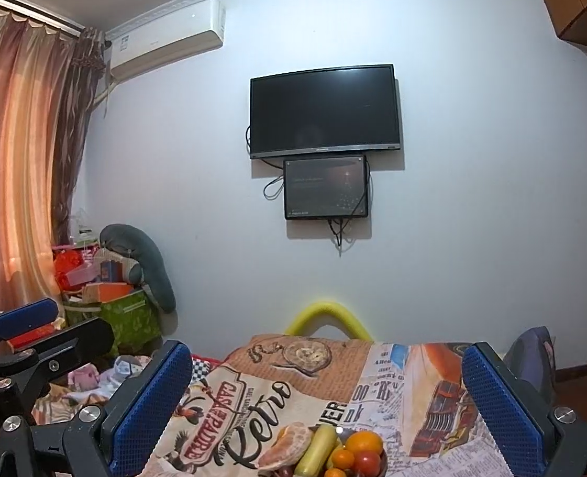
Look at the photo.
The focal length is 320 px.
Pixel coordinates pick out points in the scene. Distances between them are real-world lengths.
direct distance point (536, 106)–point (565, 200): 1.7 ft
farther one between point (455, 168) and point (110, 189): point (110, 189)
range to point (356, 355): 2.7 ft
